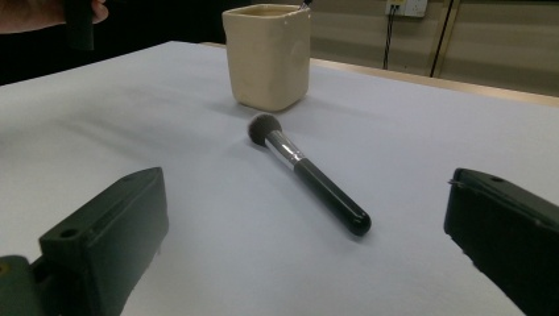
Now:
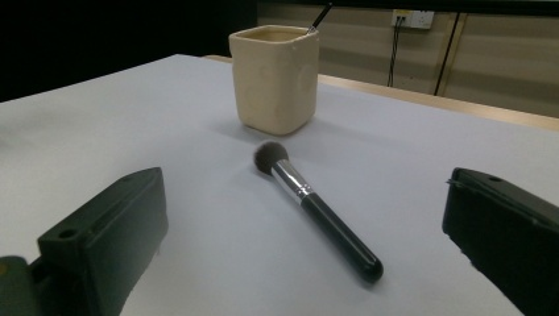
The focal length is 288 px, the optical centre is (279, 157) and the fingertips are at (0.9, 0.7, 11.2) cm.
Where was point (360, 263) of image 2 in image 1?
[349, 218]
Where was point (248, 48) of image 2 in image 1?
[241, 23]
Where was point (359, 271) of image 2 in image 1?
[348, 226]
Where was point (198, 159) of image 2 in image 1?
[193, 134]
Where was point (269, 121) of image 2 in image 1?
[263, 98]
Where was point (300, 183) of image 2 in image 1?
[293, 150]
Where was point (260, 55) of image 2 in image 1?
[253, 31]
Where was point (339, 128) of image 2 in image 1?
[332, 105]
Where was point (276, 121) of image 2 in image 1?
[269, 98]
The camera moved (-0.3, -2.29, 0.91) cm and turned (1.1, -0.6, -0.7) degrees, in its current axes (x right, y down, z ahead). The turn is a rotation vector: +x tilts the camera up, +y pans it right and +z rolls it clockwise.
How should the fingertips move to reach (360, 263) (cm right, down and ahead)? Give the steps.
Match in image 1: (349, 218)
Lens distortion: small
With the camera's turn undone = (349, 218) rotated by (-1.1, 0.6, 0.7) degrees = (352, 225)
Disparity in y = 225 - 263 = -38 px
Pixels from centre = 225 - 157 = 68 px
Depth = (focal length · move down - pixels from centre · move ahead) / disparity = (288 · (-2.29) - 68 · 0.91) / (-38) = (-659.52 - 61.88) / (-38) = -721.4 / (-38) = 19.0 cm
Right of the camera = (x - centre x) · depth / focal length = (360 - 279) · 19.0 / 288 = 5.3 cm
Down from the camera = (y - centre y) · depth / focal length = (263 - 157) · 19.0 / 288 = 7.0 cm
Offset = (right, down, depth) - fingertips = (5.3, 7.0, 19.0) - (0.9, 0.7, 11.2) = (4.4, 6.3, 7.8) cm
Between the fingers? no
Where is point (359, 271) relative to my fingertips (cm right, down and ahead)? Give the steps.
Match in image 1: (348, 226)
Lens distortion: small
With the camera's turn undone = (348, 226) rotated by (-1.1, 0.6, 0.7) degrees = (351, 233)
Disparity in y = 233 - 271 = -38 px
Pixels from centre = 233 - 157 = 76 px
Depth = (focal length · move down - pixels from centre · move ahead) / disparity = (288 · (-2.29) - 76 · 0.91) / (-38) = (-659.52 - 69.16) / (-38) = -728.68 / (-38) = 19.2 cm
Right of the camera = (x - centre x) · depth / focal length = (359 - 279) · 19.2 / 288 = 5.3 cm
Down from the camera = (y - centre y) · depth / focal length = (271 - 157) · 19.2 / 288 = 7.6 cm
Offset = (right, down, depth) - fingertips = (5.3, 7.6, 19.2) - (0.9, 0.7, 11.2) = (4.4, 6.9, 8.0) cm
Between the fingers? no
